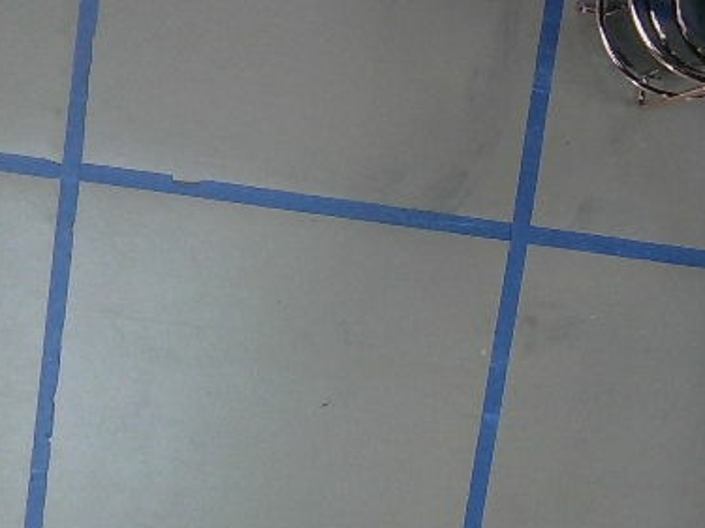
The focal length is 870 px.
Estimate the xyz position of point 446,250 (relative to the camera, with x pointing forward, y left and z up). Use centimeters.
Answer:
(47.1, -5.1, 0.7)

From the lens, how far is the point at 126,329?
487 mm

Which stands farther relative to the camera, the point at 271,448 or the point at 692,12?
the point at 271,448

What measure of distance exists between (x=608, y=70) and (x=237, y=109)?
19.9cm

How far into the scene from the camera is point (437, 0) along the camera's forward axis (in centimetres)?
45.9

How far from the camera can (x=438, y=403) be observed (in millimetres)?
479

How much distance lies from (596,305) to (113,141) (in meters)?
0.28

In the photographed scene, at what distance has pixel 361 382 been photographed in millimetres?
481

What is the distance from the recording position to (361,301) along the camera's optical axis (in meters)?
0.48

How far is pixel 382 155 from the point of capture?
0.47 meters

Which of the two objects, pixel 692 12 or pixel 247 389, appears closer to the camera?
pixel 692 12

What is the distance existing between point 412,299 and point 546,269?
7.5 cm

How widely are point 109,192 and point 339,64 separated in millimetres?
141

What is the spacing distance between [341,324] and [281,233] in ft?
0.19

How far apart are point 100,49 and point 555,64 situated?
24.1cm

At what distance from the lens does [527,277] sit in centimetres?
46.9

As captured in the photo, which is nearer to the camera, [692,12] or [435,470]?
[692,12]

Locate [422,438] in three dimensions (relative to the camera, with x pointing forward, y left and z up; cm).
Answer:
(48.2, -3.9, -9.8)

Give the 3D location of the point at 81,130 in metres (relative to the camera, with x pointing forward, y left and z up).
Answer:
(0.479, 0.144, 0.071)

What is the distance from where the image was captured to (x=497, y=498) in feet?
1.58

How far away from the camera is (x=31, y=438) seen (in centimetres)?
49.7
